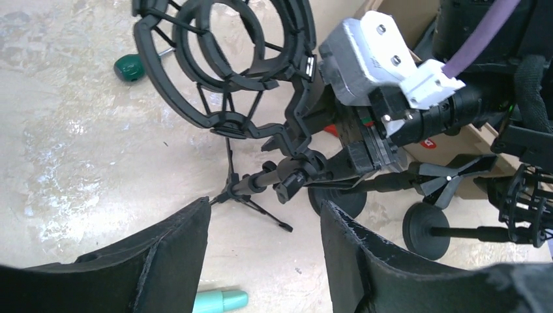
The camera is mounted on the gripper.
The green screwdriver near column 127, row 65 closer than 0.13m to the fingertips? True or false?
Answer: False.
